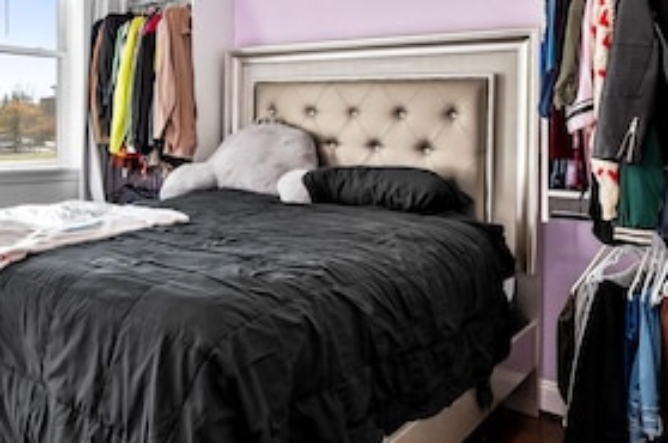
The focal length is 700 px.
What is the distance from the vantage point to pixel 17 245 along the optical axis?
1643mm

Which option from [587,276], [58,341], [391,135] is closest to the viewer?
[58,341]

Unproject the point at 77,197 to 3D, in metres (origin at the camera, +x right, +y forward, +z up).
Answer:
(-1.47, 3.83, 0.13)

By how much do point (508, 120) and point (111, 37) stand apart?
82.3 inches

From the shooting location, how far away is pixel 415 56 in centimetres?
324

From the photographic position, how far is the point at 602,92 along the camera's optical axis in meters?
2.33

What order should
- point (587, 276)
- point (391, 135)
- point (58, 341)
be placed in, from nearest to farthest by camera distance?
point (58, 341) → point (587, 276) → point (391, 135)

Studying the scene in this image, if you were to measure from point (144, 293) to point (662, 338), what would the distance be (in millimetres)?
1710

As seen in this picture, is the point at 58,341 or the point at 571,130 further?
the point at 571,130

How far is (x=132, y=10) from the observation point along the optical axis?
394 centimetres

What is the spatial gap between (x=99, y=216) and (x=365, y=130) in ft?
5.02

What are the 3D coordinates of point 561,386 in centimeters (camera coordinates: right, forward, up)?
(72, 265, -55)

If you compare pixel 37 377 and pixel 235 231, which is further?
pixel 235 231

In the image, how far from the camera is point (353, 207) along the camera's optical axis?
287 cm

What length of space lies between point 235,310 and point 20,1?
290 cm

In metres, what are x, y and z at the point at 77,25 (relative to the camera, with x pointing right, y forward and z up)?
(-1.47, 3.78, 1.13)

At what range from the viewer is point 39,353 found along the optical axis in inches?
55.5

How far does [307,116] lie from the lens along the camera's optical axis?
11.4 ft

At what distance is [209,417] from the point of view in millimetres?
1206

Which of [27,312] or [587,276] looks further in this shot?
[587,276]

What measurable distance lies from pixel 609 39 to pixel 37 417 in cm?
197

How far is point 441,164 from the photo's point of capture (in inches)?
123

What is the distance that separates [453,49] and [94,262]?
6.71ft
